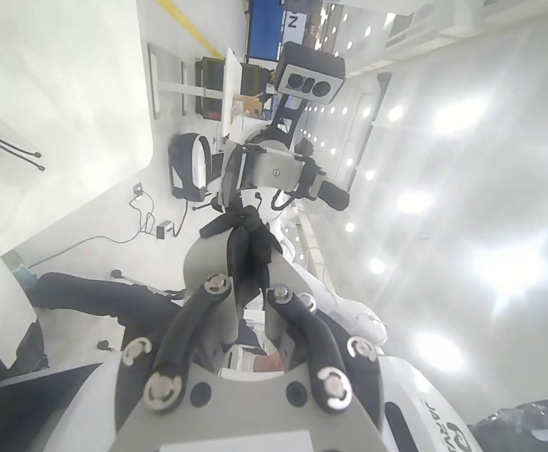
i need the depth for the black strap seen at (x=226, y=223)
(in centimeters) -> 12.1 centimeters
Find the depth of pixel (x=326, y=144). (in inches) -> 281.1 inches
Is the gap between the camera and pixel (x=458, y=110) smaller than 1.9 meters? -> no
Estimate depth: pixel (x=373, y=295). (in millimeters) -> 4953 millimeters
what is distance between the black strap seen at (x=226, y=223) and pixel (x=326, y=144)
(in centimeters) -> 760.4 centimeters
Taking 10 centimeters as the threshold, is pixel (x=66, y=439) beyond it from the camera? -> yes
